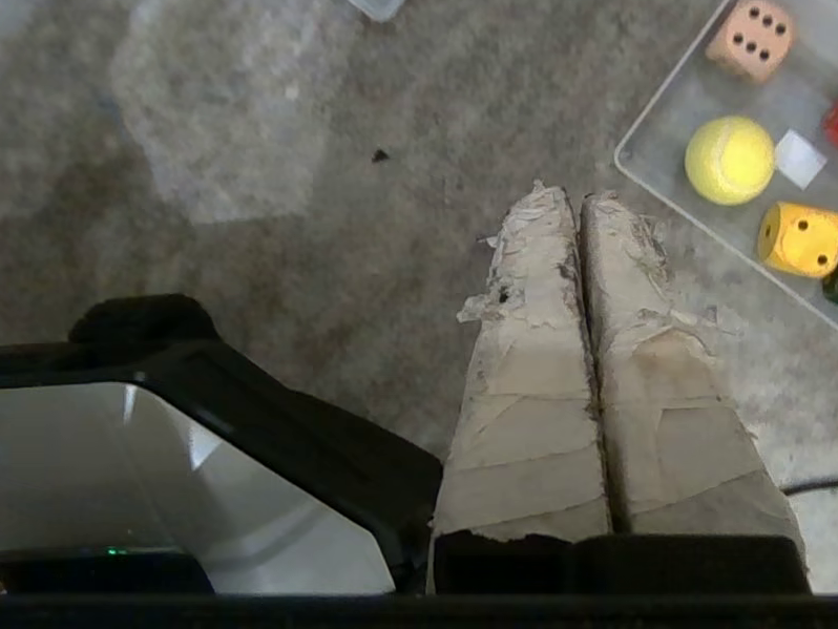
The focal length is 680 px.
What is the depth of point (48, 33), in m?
0.56
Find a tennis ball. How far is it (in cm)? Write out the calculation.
Location: (731, 149)
Opposite edges: (685, 161), (774, 161)
Size in pixels = 774 - 685 = 89 px
True size ~ 6.3 cm
Distance = focal length * true size / size in pixels = 680 * 6.3 / 89 = 48.1 cm
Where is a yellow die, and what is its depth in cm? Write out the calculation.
Location: (801, 238)
Opposite edges: (795, 273), (808, 207)
Size in pixels = sqrt((808 - 795)**2 + (273 - 207)**2) = 67 px
True size ~ 4.9 cm
Distance = focal length * true size / size in pixels = 680 * 4.9 / 67 = 49.7 cm
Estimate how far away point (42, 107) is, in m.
0.57
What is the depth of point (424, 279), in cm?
57.4
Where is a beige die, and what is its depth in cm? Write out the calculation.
Location: (754, 37)
Opposite edges: (726, 20), (784, 57)
Size in pixels = sqrt((784 - 726)**2 + (57 - 20)**2) = 69 px
True size ~ 5.0 cm
Distance = focal length * true size / size in pixels = 680 * 5.0 / 69 = 49.3 cm
